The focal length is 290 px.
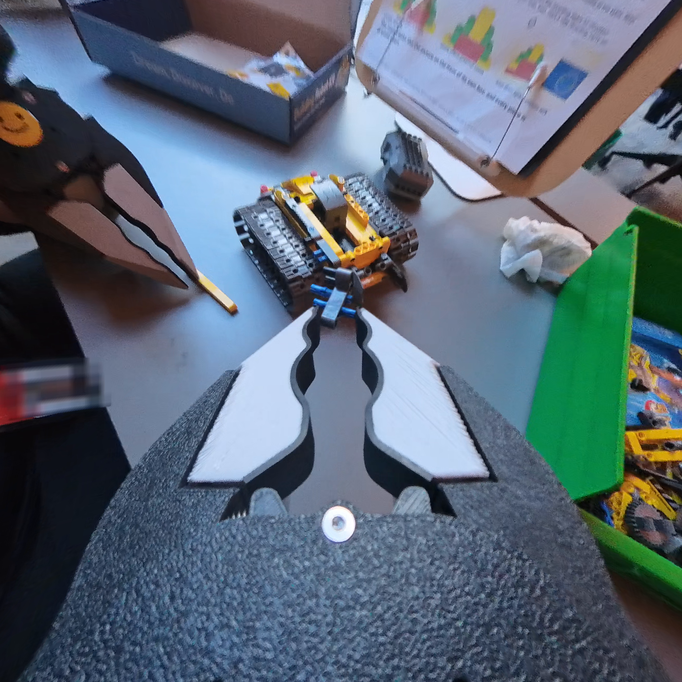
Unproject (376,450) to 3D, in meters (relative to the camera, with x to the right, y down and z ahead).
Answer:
(0.009, 0.027, 0.071)

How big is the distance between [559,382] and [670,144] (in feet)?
10.563

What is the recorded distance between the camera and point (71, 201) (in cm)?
21.6

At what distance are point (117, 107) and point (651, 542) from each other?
0.741m

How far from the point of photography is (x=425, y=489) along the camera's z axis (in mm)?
63

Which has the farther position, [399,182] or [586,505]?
[399,182]

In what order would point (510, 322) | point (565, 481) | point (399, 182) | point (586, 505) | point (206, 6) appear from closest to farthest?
point (565, 481) → point (586, 505) → point (510, 322) → point (399, 182) → point (206, 6)

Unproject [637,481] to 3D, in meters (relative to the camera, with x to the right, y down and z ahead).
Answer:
(0.244, 0.116, 0.235)

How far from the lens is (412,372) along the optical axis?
0.094 meters

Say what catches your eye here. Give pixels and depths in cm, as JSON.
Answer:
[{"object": "printed sheet", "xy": [498, 74], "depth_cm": 31.4}, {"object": "green bin", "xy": [590, 369], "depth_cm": 21.8}, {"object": "blue cardboard box", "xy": [221, 88], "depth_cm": 37.7}, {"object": "grey block", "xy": [406, 169], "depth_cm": 35.4}, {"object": "crumpled white cloth", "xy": [542, 251], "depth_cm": 34.5}, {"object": "strip", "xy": [217, 291], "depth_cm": 27.7}]

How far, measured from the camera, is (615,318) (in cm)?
22.0

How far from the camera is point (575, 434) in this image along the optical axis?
198 mm

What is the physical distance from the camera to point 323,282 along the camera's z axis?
0.863 feet

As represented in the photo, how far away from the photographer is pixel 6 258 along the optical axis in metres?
1.011

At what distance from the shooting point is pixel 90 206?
22.1cm

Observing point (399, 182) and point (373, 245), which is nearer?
point (373, 245)

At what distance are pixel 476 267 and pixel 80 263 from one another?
0.429 metres

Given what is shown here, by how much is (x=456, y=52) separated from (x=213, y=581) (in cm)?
49.4
